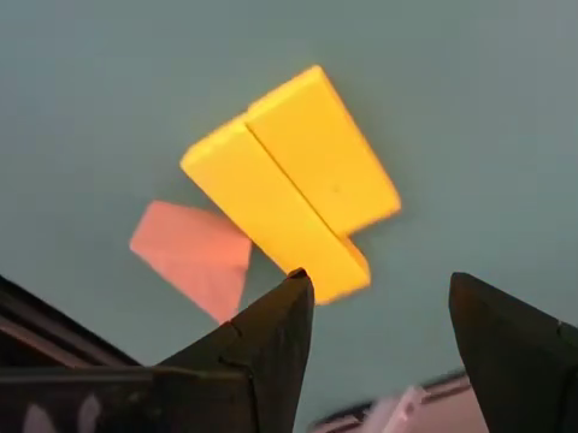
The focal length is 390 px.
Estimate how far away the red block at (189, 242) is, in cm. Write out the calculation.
True size: about 4.8 cm
Edge pixels: (147, 209), (243, 286)
Apparent size = sqrt((243 - 147)^2 + (286 - 209)^2) = 123 px
Depth = focal length * true size / apparent size = 390 * 4.8 / 123 = 15.2 cm
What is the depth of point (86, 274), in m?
0.185
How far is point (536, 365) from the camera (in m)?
0.066
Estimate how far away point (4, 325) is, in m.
0.179
